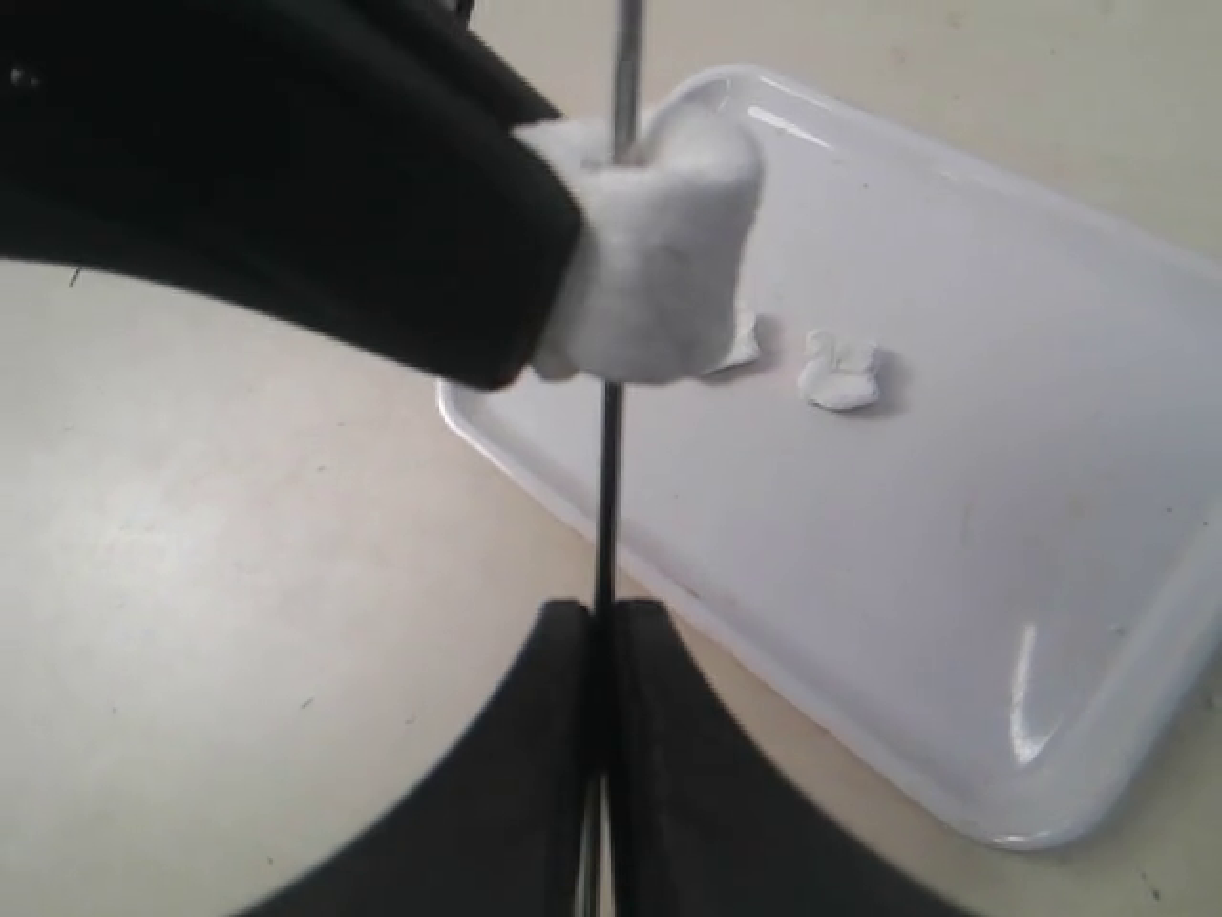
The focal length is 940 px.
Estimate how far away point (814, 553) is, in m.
0.305
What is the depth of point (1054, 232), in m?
0.328
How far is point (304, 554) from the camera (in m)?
0.353
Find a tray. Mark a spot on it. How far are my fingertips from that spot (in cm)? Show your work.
Where the fingertips would meet: pixel (603, 669), depth ≈ 12.0 cm
Tray: pixel (1072, 575), depth ≈ 28.3 cm
Forward = object depth − fingertip depth = 28.3 − 12.0 = 16.3 cm
Right of the fingertips ≈ 13.9 cm
Down from the fingertips ≈ 1.5 cm
Total distance = √(forward² + right² + down²) = √(16.3² + 13.9² + 1.5²) = 21.5 cm
